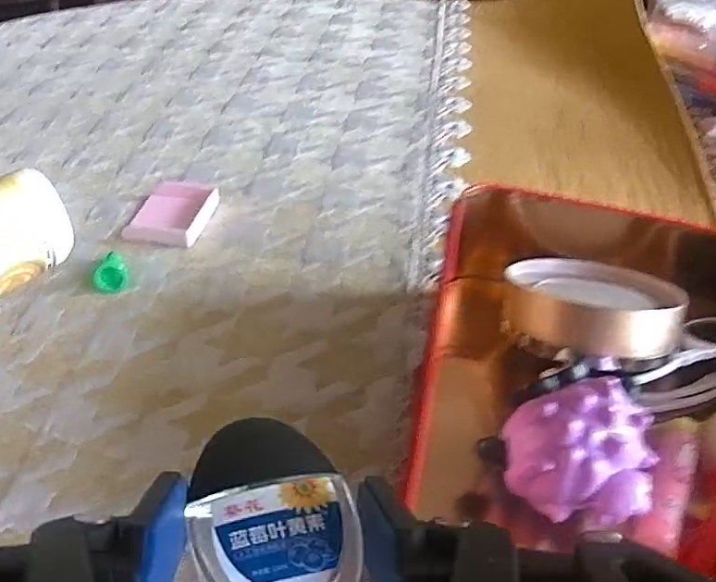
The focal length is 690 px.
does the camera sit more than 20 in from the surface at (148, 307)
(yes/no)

no

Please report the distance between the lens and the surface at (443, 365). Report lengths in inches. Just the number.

11.8

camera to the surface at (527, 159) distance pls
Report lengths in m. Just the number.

0.425

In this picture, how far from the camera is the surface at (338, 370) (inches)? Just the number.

11.6

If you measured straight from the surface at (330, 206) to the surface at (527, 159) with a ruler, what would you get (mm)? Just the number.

137

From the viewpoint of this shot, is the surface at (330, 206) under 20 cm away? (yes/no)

no

